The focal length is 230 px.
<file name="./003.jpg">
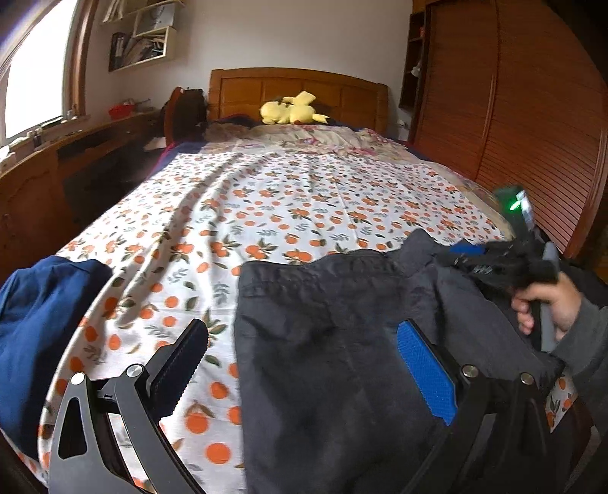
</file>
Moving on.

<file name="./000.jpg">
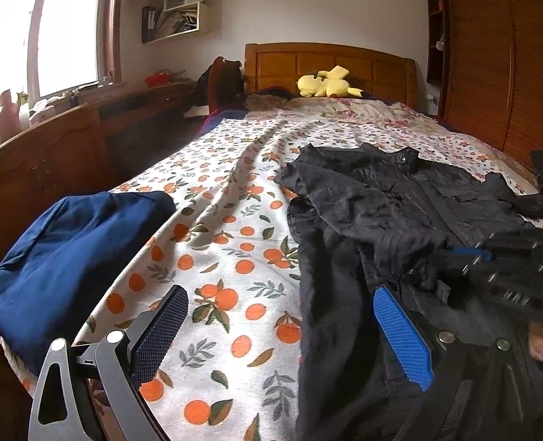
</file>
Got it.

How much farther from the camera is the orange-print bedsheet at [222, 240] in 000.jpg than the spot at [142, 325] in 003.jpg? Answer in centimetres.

7.9 centimeters

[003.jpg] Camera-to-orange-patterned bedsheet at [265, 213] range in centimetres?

50.4 centimeters

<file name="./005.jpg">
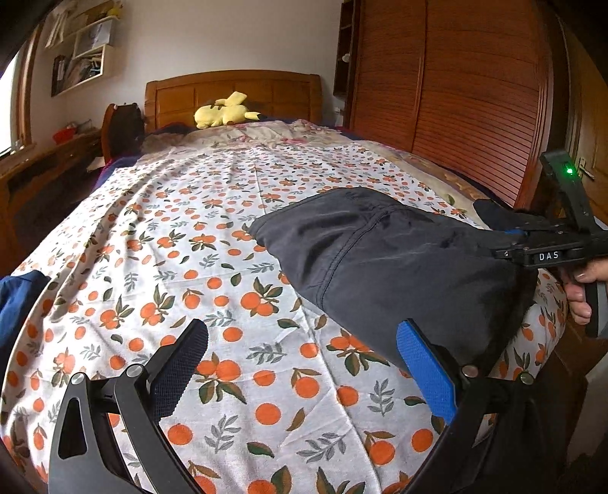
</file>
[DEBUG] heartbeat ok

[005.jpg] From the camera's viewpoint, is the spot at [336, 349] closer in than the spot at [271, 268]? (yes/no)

yes

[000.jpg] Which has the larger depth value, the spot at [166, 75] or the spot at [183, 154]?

the spot at [166, 75]

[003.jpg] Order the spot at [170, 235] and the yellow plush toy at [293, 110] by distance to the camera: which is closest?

the spot at [170, 235]

